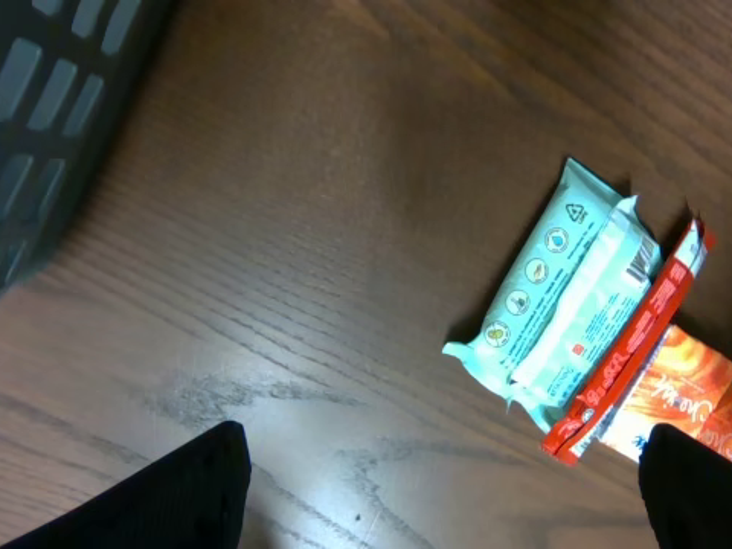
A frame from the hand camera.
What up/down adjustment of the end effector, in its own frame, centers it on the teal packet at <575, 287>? 4.5 centimeters down
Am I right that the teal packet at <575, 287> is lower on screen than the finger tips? no
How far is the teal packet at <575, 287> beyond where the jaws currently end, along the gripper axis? 15.4 centimeters
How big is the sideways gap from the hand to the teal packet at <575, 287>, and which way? 6.9 centimeters right
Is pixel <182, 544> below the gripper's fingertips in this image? yes
